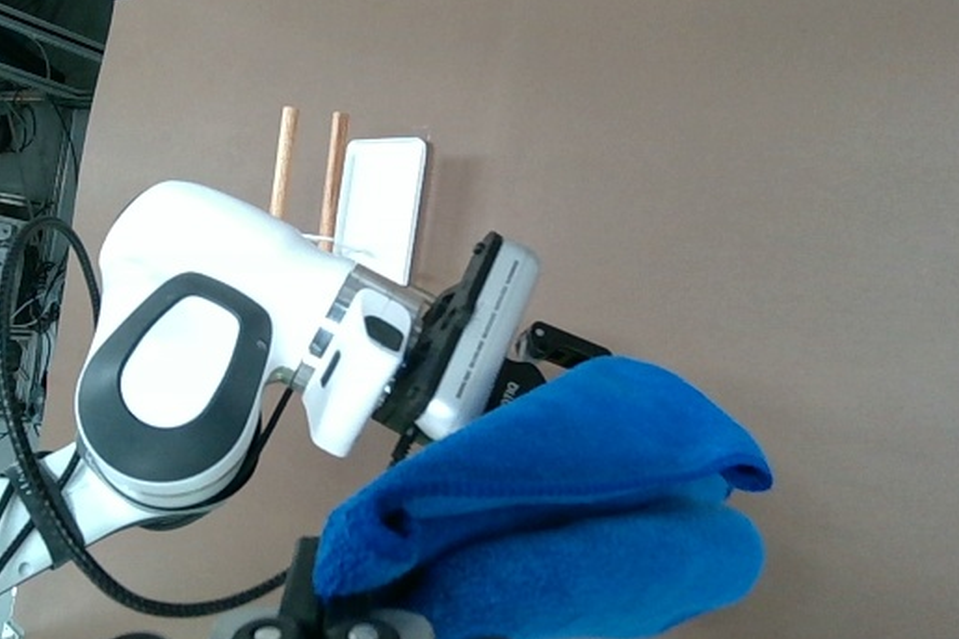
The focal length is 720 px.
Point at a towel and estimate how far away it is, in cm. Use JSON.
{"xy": [569, 517], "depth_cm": 16.7}
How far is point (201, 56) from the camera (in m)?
1.021
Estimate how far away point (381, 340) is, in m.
0.354
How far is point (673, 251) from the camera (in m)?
0.594
